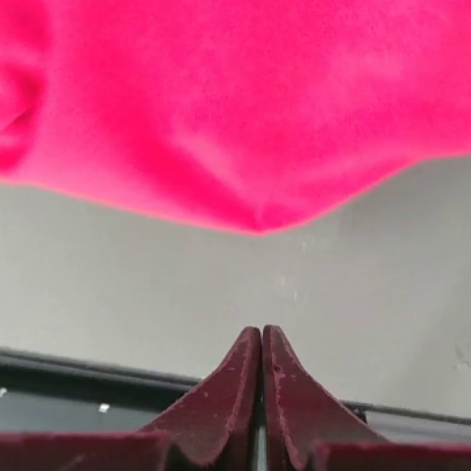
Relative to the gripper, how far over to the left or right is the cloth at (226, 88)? 0.9 cm to the left
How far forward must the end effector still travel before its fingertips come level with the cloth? approximately 4.0 cm
